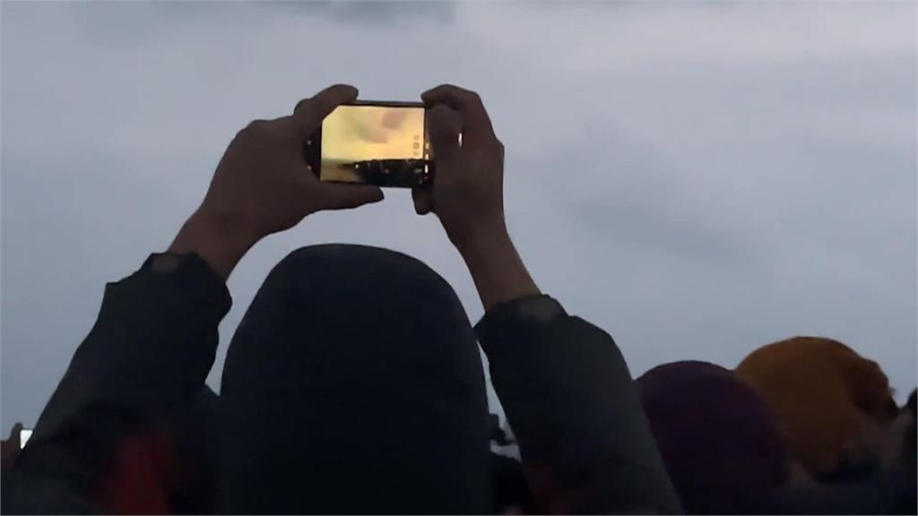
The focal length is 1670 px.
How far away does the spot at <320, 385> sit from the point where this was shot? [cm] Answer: 193.1cm
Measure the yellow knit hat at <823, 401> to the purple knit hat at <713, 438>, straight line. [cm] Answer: 20.5cm
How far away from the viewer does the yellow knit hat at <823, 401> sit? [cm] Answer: 230.5cm
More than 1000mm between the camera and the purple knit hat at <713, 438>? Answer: Yes
